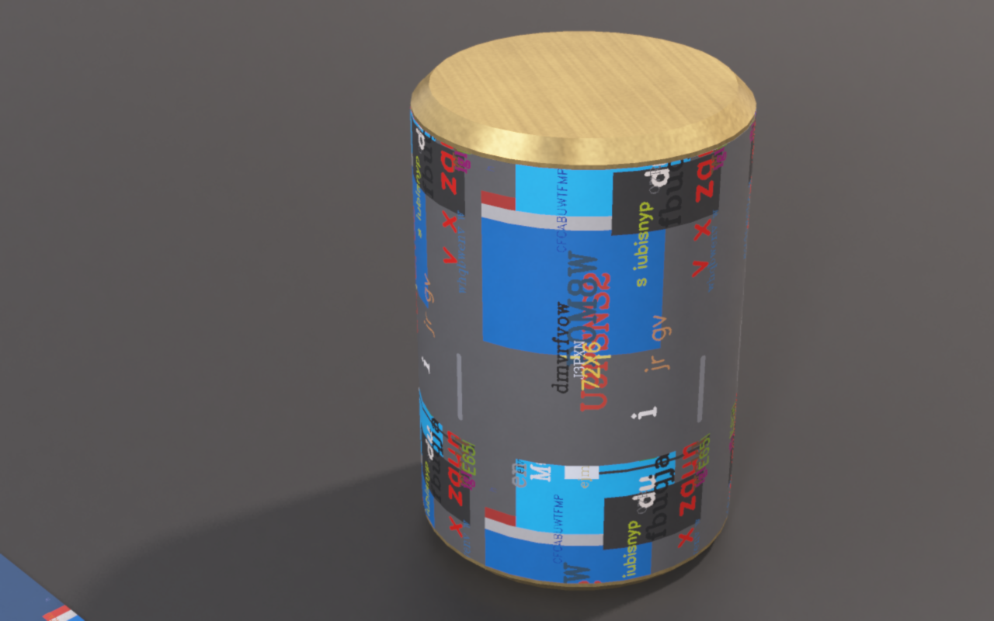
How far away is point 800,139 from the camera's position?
63.0cm

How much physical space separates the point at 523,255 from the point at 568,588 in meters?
0.084

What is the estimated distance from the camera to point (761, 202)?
580 millimetres

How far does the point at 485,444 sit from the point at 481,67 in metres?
0.082

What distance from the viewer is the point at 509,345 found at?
0.361 meters

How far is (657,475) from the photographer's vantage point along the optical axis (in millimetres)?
376

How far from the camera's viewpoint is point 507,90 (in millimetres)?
364

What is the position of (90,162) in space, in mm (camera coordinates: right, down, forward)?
(-145, -53, 615)

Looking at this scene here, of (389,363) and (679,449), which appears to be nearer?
(679,449)

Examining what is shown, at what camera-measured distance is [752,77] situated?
689mm

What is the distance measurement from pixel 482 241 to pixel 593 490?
6.2cm

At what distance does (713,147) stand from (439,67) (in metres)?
0.067

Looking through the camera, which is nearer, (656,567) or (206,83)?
(656,567)

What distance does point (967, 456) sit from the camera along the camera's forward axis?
43.9 centimetres

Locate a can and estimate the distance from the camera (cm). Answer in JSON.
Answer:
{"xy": [579, 302], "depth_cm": 35.2}

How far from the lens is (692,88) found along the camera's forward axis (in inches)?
14.32

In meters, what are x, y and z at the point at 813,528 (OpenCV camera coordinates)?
(0.076, 0.052, 0.412)

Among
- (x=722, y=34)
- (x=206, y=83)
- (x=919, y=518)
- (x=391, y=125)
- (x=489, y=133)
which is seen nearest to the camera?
(x=489, y=133)
